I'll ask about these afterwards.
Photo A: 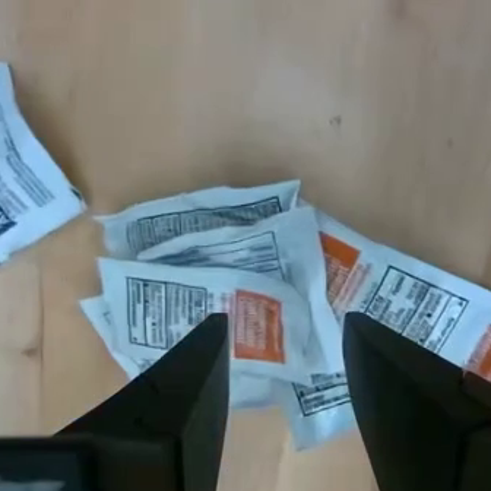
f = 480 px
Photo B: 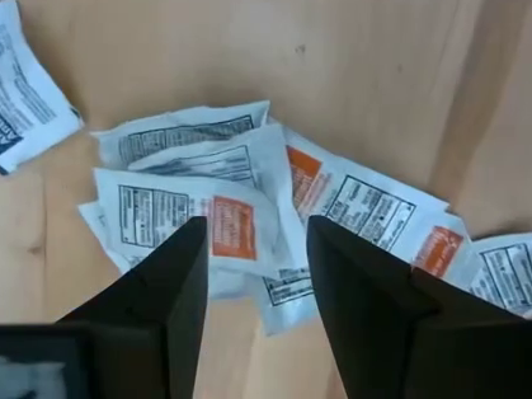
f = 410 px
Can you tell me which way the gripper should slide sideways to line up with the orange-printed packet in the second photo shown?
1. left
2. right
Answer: 1
